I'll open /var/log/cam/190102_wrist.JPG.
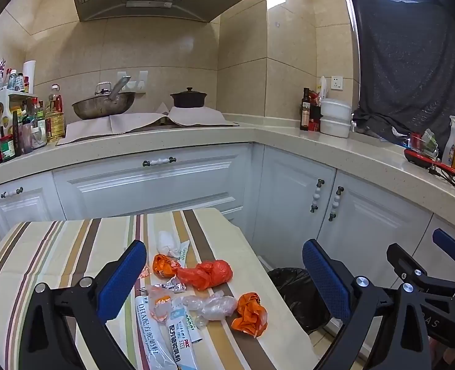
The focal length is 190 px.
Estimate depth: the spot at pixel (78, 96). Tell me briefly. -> 0.760m from the camera.
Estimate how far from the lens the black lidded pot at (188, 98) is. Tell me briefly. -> Roughly 0.849m.
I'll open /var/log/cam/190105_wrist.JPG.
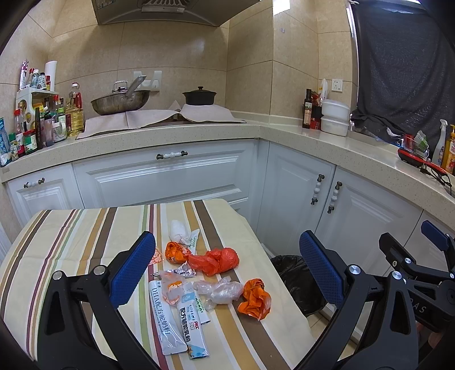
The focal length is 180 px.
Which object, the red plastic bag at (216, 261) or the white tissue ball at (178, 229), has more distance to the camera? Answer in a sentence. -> That would be the white tissue ball.
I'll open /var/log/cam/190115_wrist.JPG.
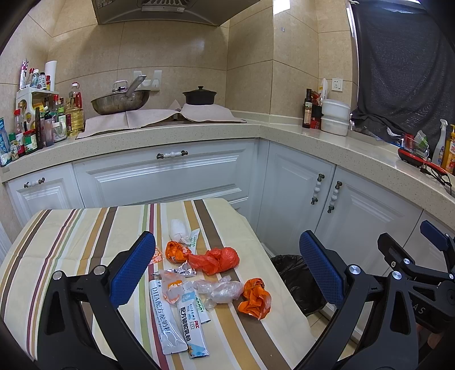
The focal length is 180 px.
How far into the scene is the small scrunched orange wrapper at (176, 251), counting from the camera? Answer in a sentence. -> The depth is 0.319m.
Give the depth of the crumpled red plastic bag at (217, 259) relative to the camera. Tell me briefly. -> 0.311m or so.
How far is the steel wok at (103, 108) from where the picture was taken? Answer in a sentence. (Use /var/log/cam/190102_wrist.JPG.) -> It's 0.602m away.
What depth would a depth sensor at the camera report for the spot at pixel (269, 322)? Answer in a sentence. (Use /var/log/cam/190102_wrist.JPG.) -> It's roughly 0.239m from the lens.
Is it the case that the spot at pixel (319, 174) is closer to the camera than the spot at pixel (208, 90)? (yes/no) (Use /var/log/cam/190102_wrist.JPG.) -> yes
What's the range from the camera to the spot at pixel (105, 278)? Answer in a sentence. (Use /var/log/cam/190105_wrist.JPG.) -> It's 0.060m away.
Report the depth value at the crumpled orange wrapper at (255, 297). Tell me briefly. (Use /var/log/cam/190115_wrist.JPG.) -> 0.219m, roughly.
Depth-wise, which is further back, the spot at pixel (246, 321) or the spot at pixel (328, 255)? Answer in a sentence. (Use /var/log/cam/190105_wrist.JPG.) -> The spot at pixel (246, 321) is further away.
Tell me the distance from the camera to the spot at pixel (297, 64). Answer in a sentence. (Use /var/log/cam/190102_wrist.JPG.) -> It's roughly 0.894m from the lens.
